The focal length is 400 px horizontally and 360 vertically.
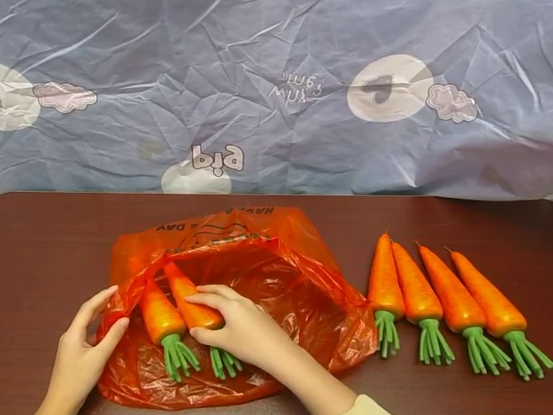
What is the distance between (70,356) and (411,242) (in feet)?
1.628

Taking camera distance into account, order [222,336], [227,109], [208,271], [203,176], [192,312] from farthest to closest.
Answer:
1. [203,176]
2. [227,109]
3. [208,271]
4. [192,312]
5. [222,336]

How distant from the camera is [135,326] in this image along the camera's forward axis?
1.678ft

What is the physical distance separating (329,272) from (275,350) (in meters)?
0.120

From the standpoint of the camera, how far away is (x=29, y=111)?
611 millimetres

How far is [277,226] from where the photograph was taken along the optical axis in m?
0.542

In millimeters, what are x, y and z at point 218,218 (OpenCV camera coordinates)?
(-85, 18, 572)

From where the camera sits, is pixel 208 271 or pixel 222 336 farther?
pixel 208 271

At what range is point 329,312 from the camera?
1.753 ft

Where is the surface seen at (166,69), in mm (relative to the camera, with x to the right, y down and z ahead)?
(-165, -231, 578)

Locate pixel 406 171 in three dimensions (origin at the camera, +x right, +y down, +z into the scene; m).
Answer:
(0.229, -0.072, 0.728)

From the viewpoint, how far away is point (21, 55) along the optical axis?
1.771ft

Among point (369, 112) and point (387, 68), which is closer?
point (387, 68)

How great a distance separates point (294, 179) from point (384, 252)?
0.274 m

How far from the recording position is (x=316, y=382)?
382 millimetres

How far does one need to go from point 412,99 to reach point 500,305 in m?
0.358

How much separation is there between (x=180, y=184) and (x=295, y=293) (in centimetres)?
35.5

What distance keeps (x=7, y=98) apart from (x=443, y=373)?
745 millimetres

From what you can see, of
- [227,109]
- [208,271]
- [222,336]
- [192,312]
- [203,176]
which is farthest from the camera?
[203,176]

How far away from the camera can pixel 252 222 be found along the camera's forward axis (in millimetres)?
552

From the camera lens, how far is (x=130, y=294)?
1.487 ft

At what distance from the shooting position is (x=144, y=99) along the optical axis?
0.619 meters
